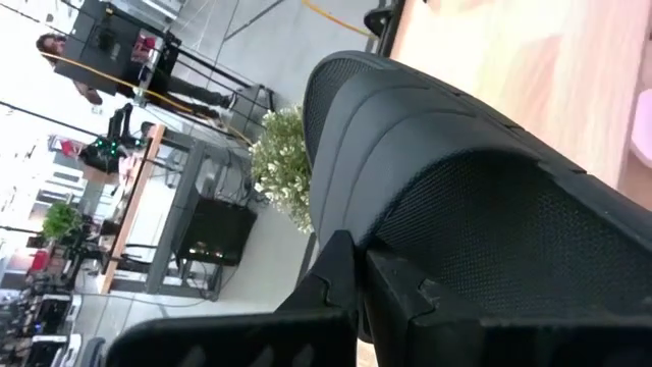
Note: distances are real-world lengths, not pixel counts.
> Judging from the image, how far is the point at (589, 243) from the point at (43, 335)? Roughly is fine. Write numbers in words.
nineteen feet
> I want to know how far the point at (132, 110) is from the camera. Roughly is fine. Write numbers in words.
nine feet
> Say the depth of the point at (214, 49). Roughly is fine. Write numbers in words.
fifteen feet
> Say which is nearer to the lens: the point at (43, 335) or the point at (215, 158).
the point at (215, 158)
